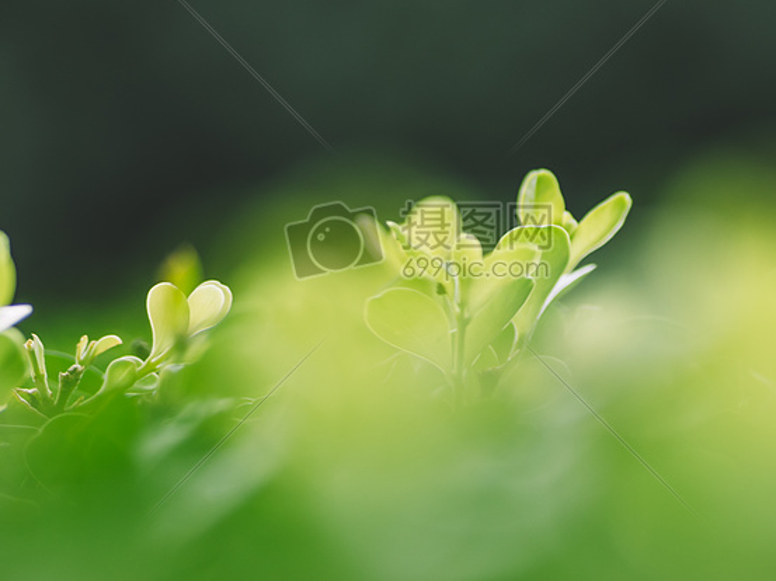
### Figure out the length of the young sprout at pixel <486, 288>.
4.5 cm

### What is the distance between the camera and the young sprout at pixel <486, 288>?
18.1 cm

